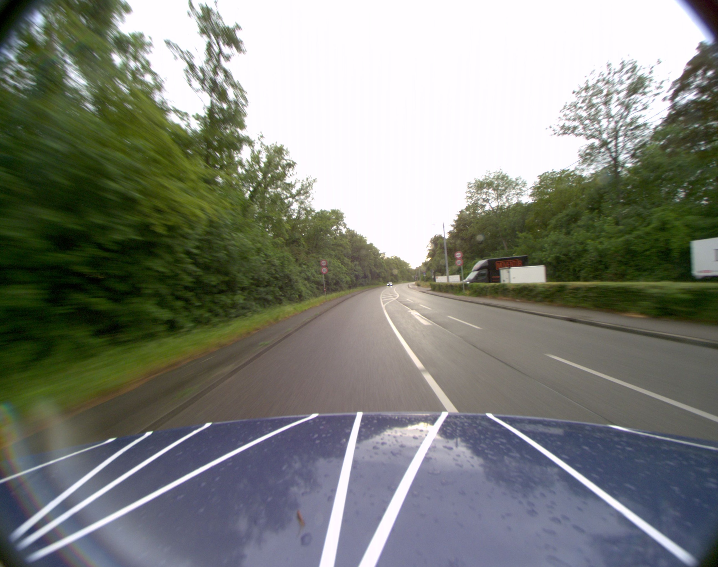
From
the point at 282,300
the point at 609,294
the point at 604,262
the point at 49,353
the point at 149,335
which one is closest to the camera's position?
the point at 49,353

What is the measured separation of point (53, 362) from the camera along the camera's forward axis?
4987 mm

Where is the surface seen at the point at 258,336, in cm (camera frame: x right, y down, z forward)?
(-331, 163, 815)

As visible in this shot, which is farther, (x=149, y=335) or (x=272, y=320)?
(x=272, y=320)

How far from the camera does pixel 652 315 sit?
7.21 metres

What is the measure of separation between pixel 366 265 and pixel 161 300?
5733 centimetres

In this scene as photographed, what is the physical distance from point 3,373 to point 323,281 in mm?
22696

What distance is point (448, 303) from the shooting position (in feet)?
58.6

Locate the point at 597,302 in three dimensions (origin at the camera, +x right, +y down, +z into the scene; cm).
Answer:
(849, 58, 903)

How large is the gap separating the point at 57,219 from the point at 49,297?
196 centimetres

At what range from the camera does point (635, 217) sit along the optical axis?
875 inches

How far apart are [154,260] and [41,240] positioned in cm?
303

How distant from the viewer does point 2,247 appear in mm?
3694

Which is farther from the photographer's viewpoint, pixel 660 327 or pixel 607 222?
pixel 607 222

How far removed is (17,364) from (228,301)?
20.9 feet

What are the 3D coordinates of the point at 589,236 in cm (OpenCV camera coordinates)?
(2120, -457, 2330)

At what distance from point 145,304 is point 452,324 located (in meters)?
9.50

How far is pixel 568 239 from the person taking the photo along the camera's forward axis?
2517 cm

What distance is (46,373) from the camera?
4351 mm

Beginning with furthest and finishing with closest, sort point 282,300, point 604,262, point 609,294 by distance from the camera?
point 604,262 → point 282,300 → point 609,294

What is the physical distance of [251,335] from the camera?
802 centimetres

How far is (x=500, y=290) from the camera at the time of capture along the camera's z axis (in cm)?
1574

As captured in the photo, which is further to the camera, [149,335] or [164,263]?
[149,335]
